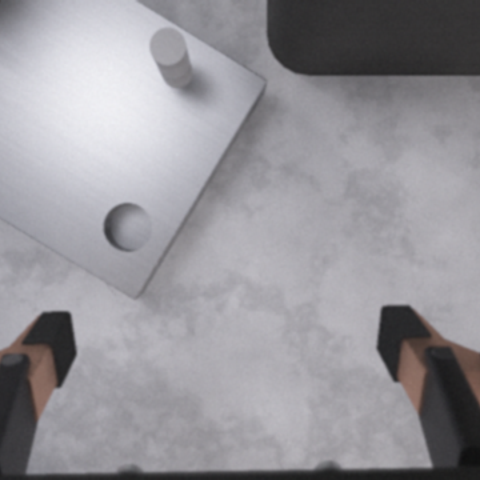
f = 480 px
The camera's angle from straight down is 3 deg.
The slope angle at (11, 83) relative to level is 0 deg.
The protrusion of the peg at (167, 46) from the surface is 31 mm.
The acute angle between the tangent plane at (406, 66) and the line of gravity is 0 deg.
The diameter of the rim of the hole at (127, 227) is 22 mm.
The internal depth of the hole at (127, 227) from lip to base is 13 mm.
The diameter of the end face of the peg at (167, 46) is 14 mm.
